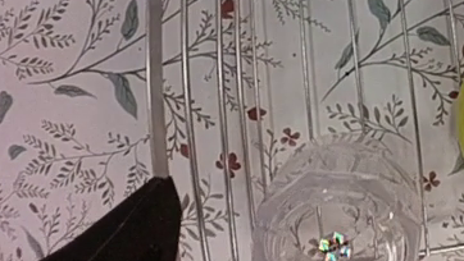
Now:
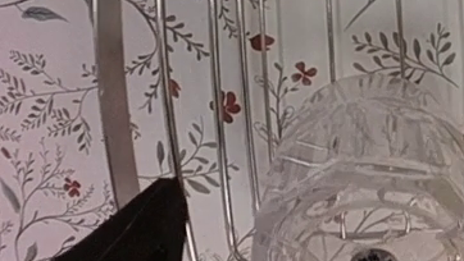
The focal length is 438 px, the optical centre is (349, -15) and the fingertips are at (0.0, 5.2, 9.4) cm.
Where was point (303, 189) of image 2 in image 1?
[285, 193]
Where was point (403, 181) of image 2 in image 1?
[351, 183]
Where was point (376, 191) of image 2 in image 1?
[334, 191]
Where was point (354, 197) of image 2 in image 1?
[321, 198]
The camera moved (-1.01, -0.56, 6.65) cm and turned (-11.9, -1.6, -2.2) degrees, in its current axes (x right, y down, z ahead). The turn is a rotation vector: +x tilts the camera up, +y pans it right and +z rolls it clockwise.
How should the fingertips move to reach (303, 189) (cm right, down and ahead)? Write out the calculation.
In image 1: (285, 193)
Lens distortion: too large to triangulate
Estimated depth ≈ 9.8 cm
Right of the camera ≈ -1.1 cm
Down from the camera ≈ 5.0 cm
Offset = (right, down, depth) - fingertips = (-1.1, 5.0, 9.8) - (0.0, 5.2, 9.4) = (-1.1, -0.2, 0.4) cm
Is that point where the fingertips would close? yes
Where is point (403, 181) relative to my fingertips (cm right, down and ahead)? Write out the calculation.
In image 1: (351, 183)
Lens distortion: significant, but it mostly cancels in the depth
Without the rotation = (351, 183) rotated by (11.9, 1.6, 2.2) degrees = (357, 82)
Parallax in y = 82 - 181 = -99 px
Pixels from centre = 82 - (-15) = 97 px
Depth = (focal length * move down - pixels from centre * move ahead) / parallax = (438 * (-0.56) - 97 * 6.65) / (-99) = (-245.28 - 645.05) / (-99) = -890.33 / (-99) = 9.0 cm
Right of the camera ≈ 1.2 cm
Down from the camera ≈ 4.3 cm
Offset = (right, down, depth) - fingertips = (1.2, 4.3, 9.0) - (0.0, 5.2, 9.4) = (1.2, -0.9, -0.4) cm
Is that point where the fingertips would close? yes
